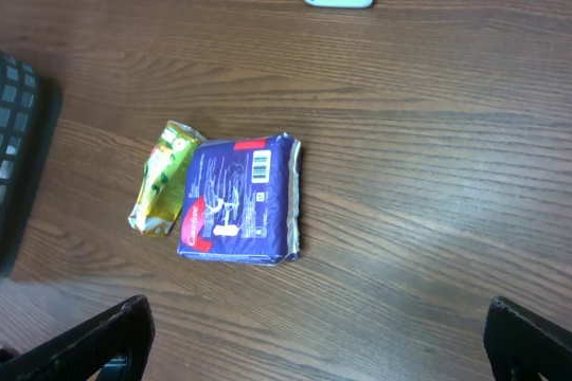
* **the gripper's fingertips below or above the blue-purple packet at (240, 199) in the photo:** below
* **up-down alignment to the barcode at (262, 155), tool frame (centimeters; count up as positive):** -4.0
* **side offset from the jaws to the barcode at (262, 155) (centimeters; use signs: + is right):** -5.6
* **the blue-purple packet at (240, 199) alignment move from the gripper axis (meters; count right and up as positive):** -0.077, -0.080
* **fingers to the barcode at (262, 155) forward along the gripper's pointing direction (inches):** 9.9
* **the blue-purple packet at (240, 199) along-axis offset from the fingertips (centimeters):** 23.3
